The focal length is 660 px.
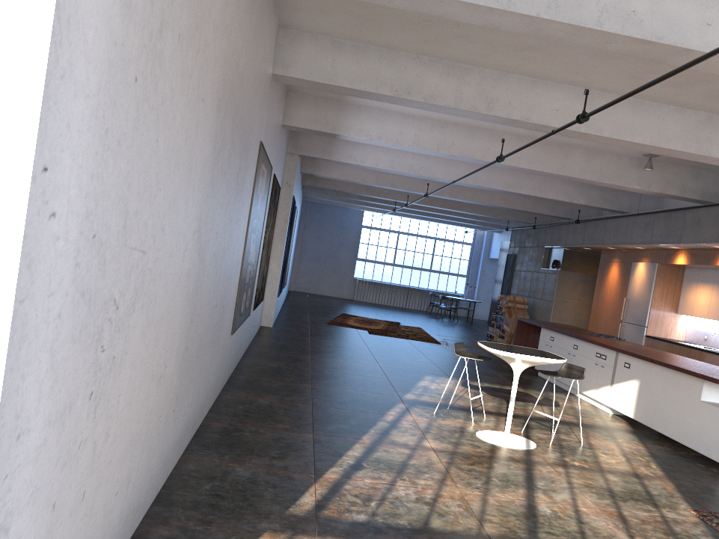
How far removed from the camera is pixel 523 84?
24.8ft

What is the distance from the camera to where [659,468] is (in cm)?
653

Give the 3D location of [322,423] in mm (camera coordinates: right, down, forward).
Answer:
(-349, 1477, 6320)

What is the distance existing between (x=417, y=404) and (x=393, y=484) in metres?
3.03

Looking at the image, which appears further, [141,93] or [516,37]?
[516,37]

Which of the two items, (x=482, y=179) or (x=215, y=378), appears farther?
(x=482, y=179)

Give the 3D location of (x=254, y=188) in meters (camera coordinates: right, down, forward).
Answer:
(-1.12, -0.87, 7.19)

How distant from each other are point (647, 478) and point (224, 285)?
4.31 m

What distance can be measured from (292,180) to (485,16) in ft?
28.7

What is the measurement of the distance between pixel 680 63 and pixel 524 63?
7.61ft

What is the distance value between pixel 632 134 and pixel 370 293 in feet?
62.2

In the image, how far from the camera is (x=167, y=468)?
4.29 meters

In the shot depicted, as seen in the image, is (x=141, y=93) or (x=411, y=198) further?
(x=411, y=198)

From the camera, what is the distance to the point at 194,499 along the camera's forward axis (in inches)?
159

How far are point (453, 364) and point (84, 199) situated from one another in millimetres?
10405

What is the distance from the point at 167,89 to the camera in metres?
2.78

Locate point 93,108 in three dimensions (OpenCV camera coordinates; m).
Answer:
(-0.77, -0.46, 1.95)

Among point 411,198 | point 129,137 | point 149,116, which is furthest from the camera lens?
point 411,198

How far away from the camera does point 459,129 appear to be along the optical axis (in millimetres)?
10454

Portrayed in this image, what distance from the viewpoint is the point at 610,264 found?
14512 mm

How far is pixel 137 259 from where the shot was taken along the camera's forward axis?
8.89 ft

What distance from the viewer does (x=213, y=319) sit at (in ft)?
18.0

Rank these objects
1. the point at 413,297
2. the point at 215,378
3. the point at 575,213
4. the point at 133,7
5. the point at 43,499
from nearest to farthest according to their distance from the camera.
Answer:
the point at 43,499
the point at 133,7
the point at 215,378
the point at 575,213
the point at 413,297
